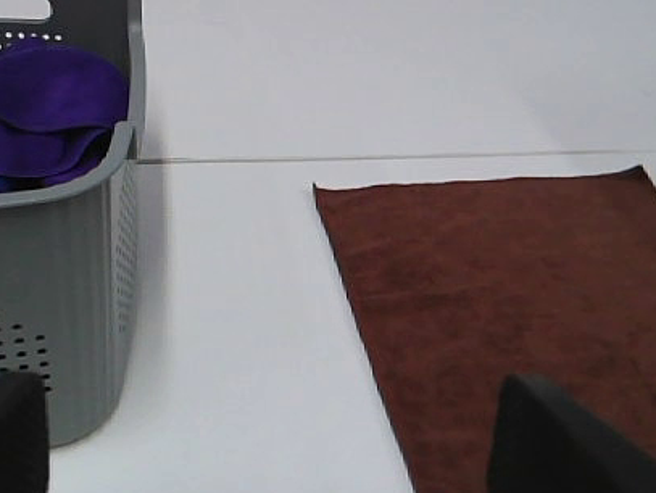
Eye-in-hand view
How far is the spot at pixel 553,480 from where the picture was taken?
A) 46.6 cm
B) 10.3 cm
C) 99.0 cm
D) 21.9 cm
B
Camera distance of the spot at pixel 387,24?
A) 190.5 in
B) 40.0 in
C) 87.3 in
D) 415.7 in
B
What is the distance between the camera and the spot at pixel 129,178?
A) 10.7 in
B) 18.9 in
B
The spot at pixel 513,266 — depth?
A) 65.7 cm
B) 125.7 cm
A
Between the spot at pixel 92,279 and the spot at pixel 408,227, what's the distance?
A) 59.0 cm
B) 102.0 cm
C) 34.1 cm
C
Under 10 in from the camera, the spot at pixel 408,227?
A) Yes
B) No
B
